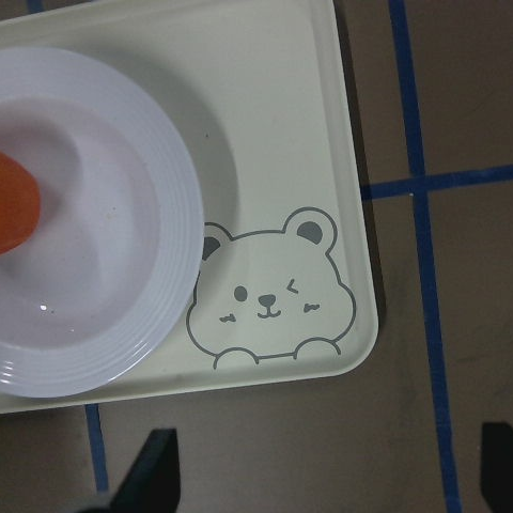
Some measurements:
How far forward must the end effector still travel before its fingertips come level with the white round plate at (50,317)?
1) 33.1 inches
2) 15.6 inches
3) 69.9 inches
4) 7.4 inches
4

Would a move to the left bring the gripper in line with the white round plate?
1) Yes
2) No
1

